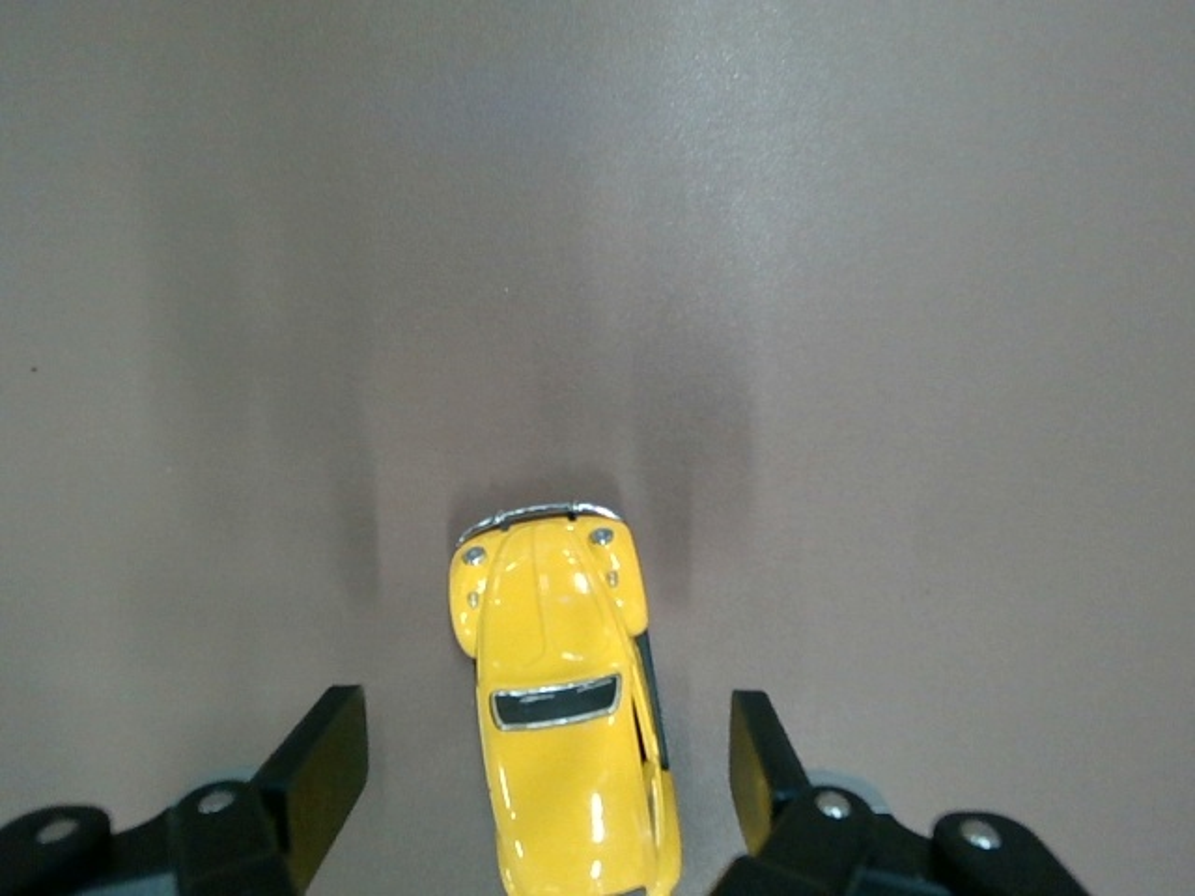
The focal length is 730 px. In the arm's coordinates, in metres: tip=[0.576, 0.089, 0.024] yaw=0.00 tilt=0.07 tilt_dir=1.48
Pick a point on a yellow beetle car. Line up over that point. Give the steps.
Yellow beetle car: pixel (546, 583)
Going straight down, the gripper lands at: (554, 713)
Error right in the image ≈ -0.001 m
Error up in the image ≈ 0.030 m
Image right, in the arm's axes = (cos(yaw), sin(yaw)) = (cos(0.00), sin(0.00)) = (1.000, 0.000)
Image up, in the arm's axes = (-sin(yaw), cos(yaw)) = (0.000, 1.000)
Move = error right * image right + error up * image up = -0.001 * (1.000, 0.000) + 0.030 * (0.000, 1.000) = (-0.001, 0.030) m
Goal = tip + move = (0.576, 0.089) + (-0.001, 0.030) = (0.575, 0.119) m
Distance to move = sqrt((-0.001)^2 + 0.030^2) = 0.030 m
Already lined up (within 0.02 m)? 0.030 >= 0.02, so no
